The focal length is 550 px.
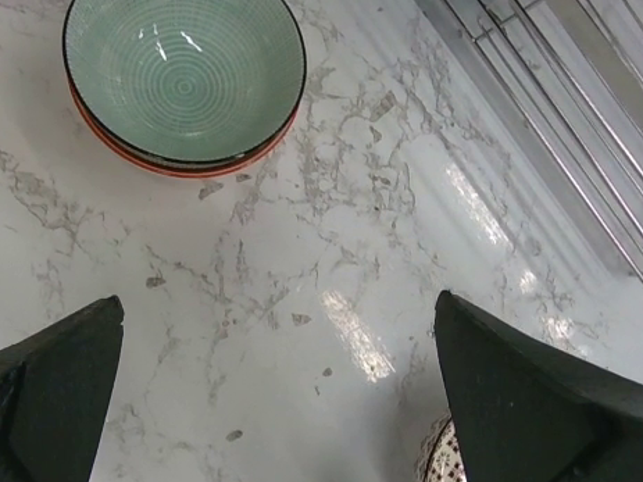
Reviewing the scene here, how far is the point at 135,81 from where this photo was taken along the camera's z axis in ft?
0.916

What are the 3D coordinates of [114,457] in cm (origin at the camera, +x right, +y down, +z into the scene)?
(-10.7, 11.2, 27.3)

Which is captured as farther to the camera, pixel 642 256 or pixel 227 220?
pixel 642 256

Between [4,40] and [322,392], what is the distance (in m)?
0.271

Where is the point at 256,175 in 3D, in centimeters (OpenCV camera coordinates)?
(-3.9, -3.9, 32.4)

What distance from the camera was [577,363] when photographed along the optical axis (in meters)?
0.099

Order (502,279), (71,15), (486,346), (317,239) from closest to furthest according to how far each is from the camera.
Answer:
(486,346)
(71,15)
(317,239)
(502,279)

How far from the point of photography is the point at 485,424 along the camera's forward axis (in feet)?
0.378

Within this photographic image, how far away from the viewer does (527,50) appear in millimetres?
400

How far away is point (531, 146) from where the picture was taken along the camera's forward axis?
0.384 m

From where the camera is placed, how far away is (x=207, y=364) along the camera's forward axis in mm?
295

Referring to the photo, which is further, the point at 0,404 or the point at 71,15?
the point at 71,15

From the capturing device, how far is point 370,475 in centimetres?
30.9

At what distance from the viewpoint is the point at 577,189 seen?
1.263ft

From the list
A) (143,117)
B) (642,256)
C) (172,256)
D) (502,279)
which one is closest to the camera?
(143,117)

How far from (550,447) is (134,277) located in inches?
9.76

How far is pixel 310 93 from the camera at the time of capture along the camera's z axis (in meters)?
0.344

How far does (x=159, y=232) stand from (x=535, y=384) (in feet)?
0.807

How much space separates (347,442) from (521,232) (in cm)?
17.7

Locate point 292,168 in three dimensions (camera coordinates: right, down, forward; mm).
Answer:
(-18, -44, 331)

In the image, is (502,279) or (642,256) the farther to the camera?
(642,256)

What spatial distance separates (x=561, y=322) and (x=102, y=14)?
32.6 cm

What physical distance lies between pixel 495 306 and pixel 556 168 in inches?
4.36
